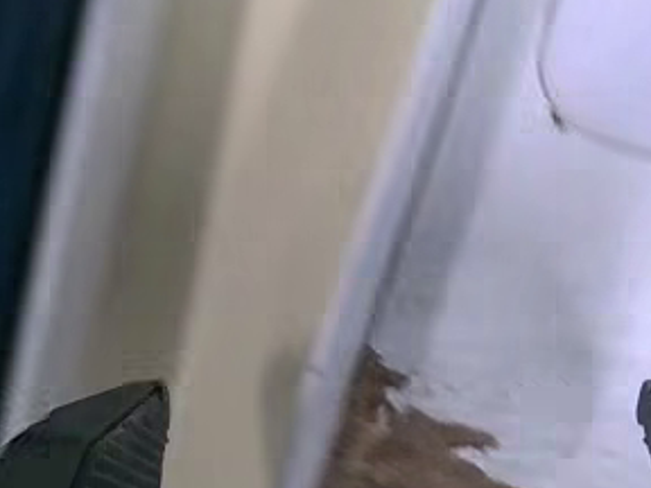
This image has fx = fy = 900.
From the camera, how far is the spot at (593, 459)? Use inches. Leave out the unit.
4.5
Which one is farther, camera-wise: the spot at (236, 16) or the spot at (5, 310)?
spot at (236, 16)
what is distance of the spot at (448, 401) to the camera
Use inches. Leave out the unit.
4.6
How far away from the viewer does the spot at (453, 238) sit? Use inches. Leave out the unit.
4.7
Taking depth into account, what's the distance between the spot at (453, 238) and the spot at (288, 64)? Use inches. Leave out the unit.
1.3
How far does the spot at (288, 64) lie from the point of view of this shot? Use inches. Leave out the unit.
5.0
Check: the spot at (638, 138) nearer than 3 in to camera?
No.
